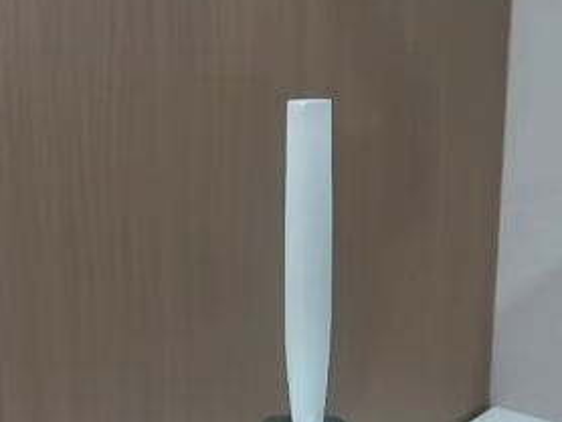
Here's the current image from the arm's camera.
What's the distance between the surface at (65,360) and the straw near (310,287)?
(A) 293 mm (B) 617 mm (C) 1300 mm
A
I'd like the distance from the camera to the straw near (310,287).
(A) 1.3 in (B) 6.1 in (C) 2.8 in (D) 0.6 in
B
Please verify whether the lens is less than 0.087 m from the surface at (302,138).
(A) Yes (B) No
B
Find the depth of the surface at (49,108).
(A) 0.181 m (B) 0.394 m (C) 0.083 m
B
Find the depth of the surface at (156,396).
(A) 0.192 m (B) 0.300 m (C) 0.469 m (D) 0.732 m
C
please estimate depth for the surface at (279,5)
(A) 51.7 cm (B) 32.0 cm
A
